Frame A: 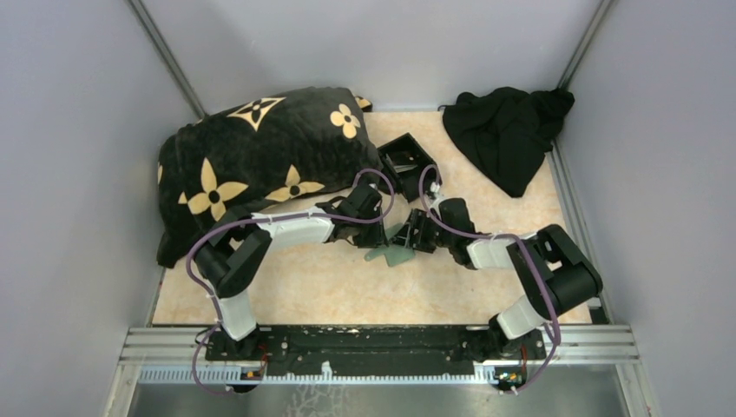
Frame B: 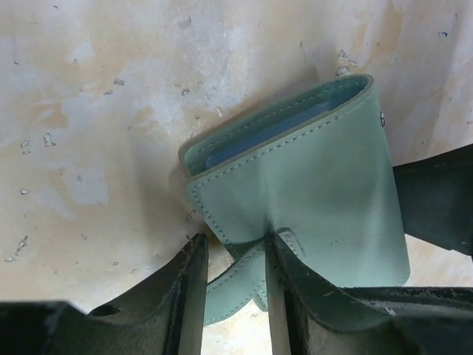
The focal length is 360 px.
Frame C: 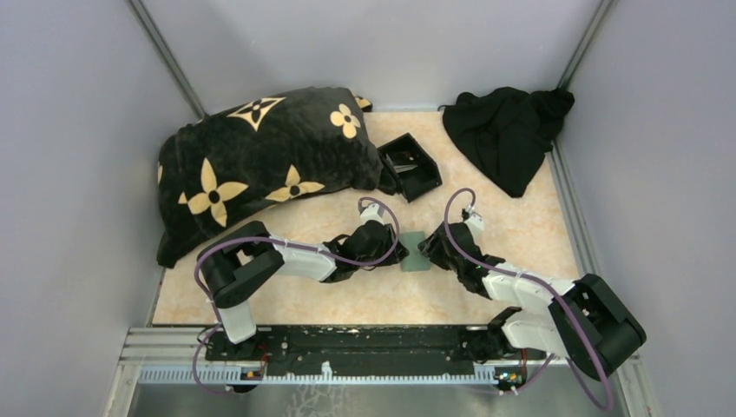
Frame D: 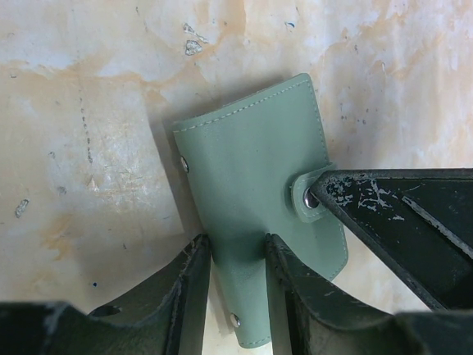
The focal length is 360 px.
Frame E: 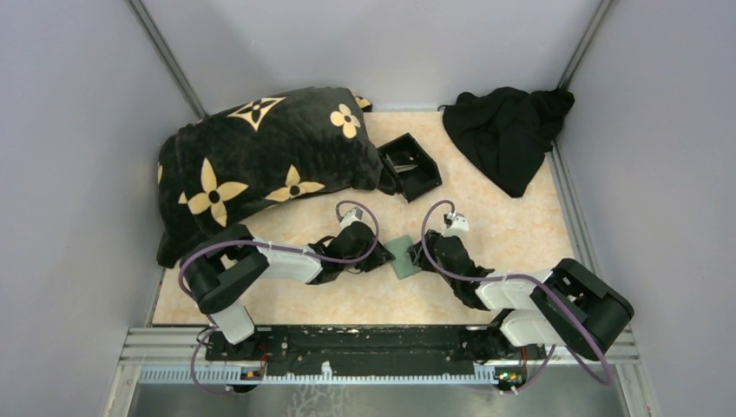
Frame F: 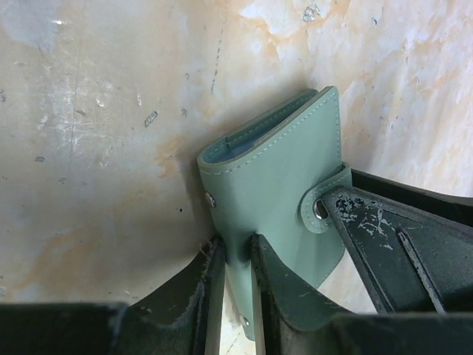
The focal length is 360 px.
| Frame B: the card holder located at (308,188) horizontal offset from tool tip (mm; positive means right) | +28 |
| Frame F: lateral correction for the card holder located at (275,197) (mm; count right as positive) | +17 |
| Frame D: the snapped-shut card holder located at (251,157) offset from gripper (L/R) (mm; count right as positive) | +6 |
